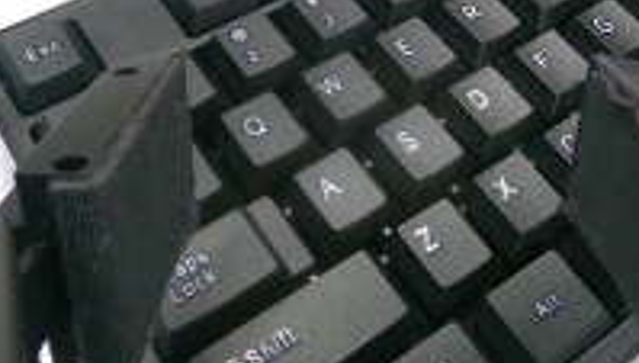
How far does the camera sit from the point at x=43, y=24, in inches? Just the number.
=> 5.8
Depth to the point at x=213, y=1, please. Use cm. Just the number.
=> 15.1
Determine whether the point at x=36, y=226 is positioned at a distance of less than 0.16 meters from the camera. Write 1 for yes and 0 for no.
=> 1
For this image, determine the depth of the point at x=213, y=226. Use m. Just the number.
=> 0.126
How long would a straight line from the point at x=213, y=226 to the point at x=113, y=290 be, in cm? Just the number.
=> 5.0
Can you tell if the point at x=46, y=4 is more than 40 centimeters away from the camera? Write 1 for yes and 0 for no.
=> 0
